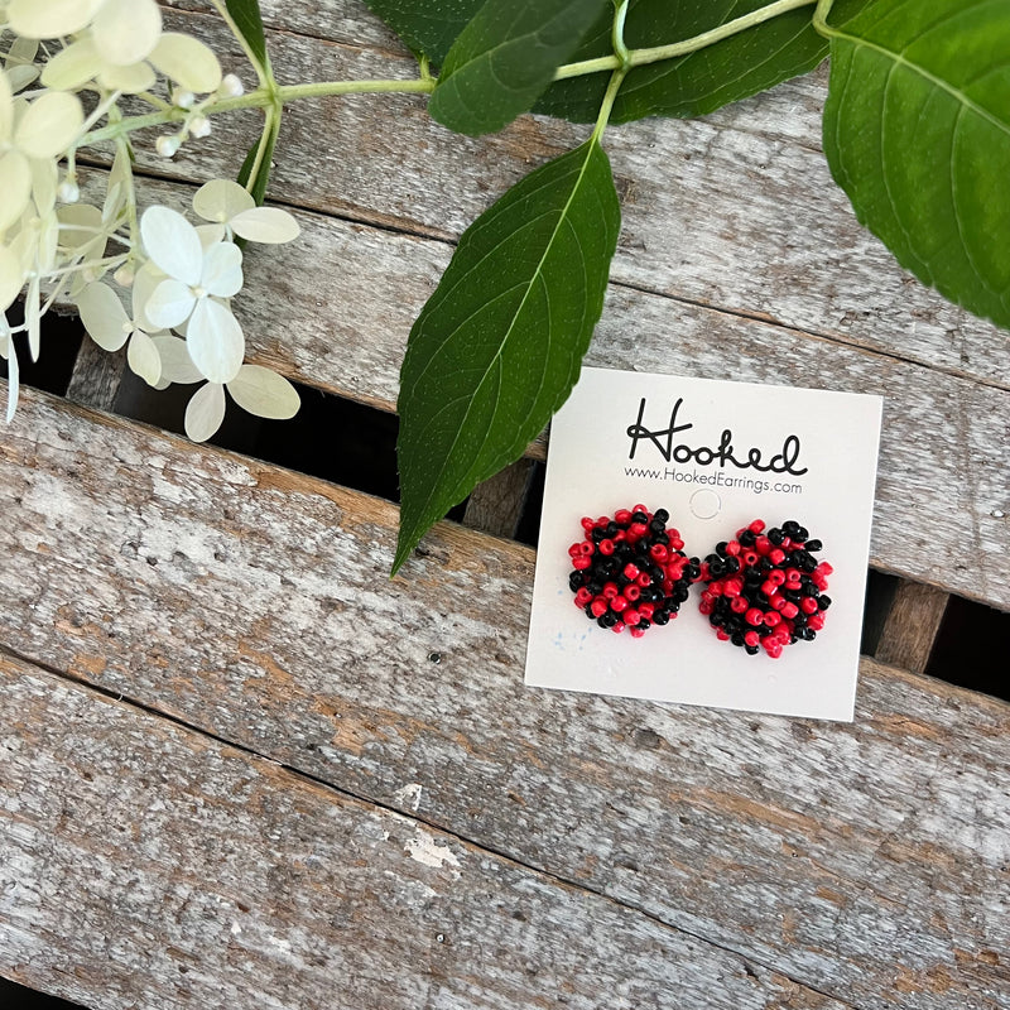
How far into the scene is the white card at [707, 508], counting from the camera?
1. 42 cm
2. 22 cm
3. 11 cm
2.
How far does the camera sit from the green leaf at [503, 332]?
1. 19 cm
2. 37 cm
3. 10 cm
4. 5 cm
1.
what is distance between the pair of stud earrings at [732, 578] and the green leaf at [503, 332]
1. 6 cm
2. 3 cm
1.
